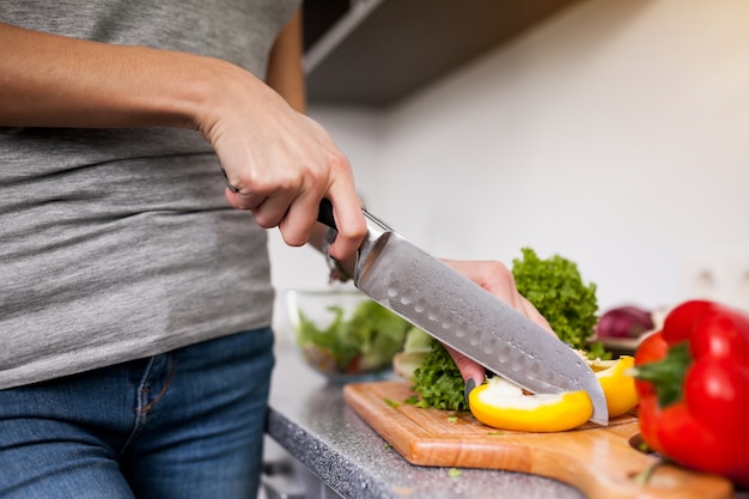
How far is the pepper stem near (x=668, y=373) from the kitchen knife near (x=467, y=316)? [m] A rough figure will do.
0.18
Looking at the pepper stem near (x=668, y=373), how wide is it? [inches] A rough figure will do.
1
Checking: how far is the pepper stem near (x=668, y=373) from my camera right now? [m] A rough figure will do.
0.66
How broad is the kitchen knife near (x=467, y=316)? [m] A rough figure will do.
0.05
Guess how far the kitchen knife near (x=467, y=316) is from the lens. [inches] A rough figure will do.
31
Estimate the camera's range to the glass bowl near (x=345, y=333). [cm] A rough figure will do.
121
